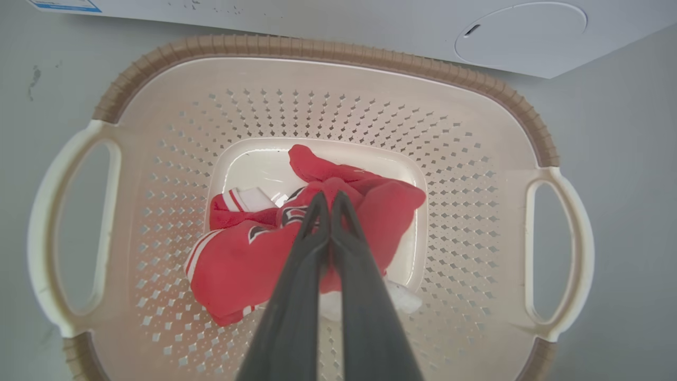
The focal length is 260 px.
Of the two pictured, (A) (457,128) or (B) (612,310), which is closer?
(A) (457,128)

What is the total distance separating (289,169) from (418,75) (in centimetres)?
18.5

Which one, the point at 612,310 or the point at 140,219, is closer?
the point at 140,219

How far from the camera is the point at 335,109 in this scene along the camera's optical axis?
9.42 inches

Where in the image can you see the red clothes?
(238, 259)

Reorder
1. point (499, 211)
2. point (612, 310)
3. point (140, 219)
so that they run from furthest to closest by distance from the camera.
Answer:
point (612, 310) > point (499, 211) > point (140, 219)

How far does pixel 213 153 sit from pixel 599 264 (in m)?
0.53

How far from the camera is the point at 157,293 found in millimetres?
183

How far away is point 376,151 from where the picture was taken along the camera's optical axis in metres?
0.32

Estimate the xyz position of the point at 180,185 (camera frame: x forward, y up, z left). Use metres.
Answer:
(0.219, -0.001, 0.132)

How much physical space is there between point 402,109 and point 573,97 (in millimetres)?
335

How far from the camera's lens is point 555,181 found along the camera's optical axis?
0.18 meters

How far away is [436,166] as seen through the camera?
297mm

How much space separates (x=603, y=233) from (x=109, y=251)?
563 millimetres

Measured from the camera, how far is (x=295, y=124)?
27.8 centimetres

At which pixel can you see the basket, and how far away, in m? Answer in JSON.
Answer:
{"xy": [317, 48], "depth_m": 0.172}

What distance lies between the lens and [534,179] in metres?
0.20

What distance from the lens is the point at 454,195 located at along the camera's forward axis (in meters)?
0.28

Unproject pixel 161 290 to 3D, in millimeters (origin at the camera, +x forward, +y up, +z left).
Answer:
(188, -78, 129)
